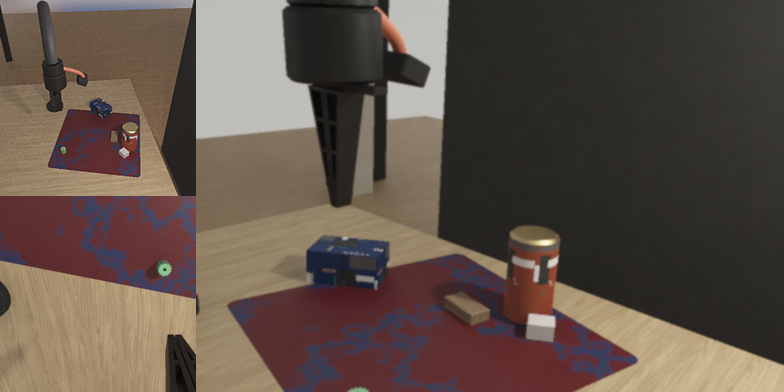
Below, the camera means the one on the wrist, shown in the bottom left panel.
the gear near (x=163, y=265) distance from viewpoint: 0.290 metres
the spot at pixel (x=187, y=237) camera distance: 0.287 metres
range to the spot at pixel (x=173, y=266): 0.310 metres
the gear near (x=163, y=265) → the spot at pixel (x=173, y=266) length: 0.032 metres
